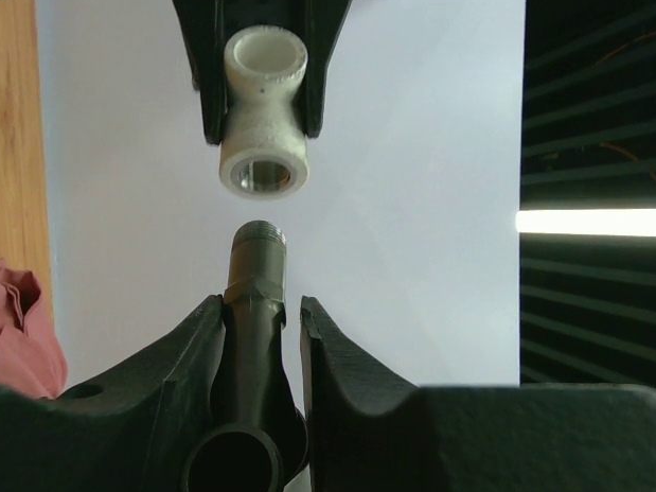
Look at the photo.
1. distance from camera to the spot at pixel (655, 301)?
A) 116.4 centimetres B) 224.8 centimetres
B) 224.8 centimetres
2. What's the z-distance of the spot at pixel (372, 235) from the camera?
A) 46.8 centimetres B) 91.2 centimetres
B) 91.2 centimetres
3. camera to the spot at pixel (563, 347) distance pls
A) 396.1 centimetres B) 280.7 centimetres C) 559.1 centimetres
B) 280.7 centimetres
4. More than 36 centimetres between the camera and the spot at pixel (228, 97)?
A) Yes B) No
B) No
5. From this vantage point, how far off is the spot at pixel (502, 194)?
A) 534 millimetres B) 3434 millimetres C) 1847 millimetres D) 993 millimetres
D) 993 millimetres
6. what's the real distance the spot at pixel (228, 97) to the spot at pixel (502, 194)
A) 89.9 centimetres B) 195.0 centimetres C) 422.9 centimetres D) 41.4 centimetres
A) 89.9 centimetres
